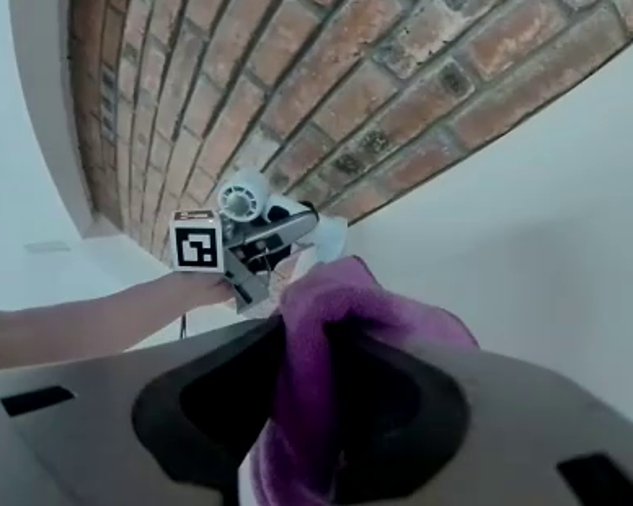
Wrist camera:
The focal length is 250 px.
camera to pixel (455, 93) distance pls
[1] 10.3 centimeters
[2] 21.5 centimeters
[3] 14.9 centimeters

2

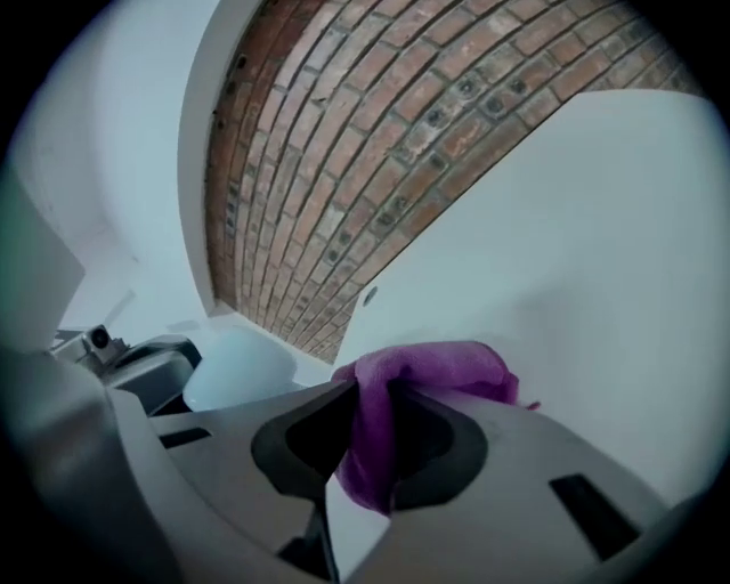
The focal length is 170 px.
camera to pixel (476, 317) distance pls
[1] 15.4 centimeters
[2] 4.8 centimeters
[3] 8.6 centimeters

1

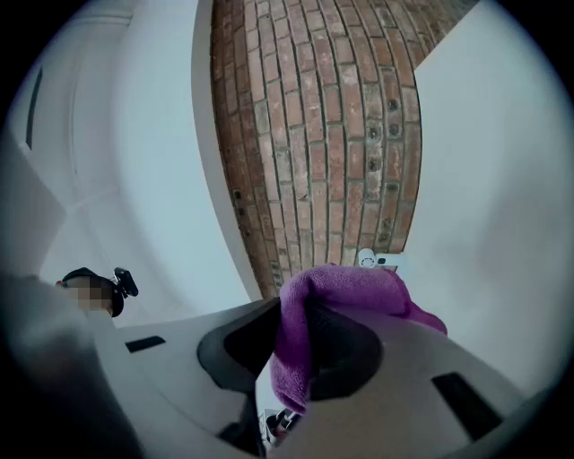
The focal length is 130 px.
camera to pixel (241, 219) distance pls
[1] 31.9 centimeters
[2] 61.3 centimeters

2

